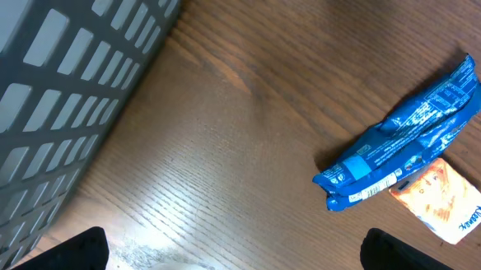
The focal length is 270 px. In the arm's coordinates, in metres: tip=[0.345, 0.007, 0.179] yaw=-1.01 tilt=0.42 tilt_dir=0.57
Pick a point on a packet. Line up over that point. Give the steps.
Packet: pixel (399, 145)
Going straight down, the gripper lands at: (232, 173)
Error right in the picture ≈ 0.159 m
Error up in the picture ≈ 0.033 m
Picture right, in the arm's axes = (cos(yaw), sin(yaw)) = (cos(-1.01), sin(-1.01)) = (0.532, -0.847)
Picture up, in the arm's axes = (-sin(yaw), cos(yaw)) = (0.847, 0.532)
Move = error right * picture right + error up * picture up = 0.159 * (0.532, -0.847) + 0.033 * (0.847, 0.532) = (0.113, -0.117) m
Target = tip + move = (0.345, 0.007) + (0.113, -0.117) = (0.458, -0.110) m
Distance to move = sqrt(0.113^2 + (-0.117)^2) = 0.163 m
Lined up before the move (within 0.02 m)? 0.163 >= 0.02, so no
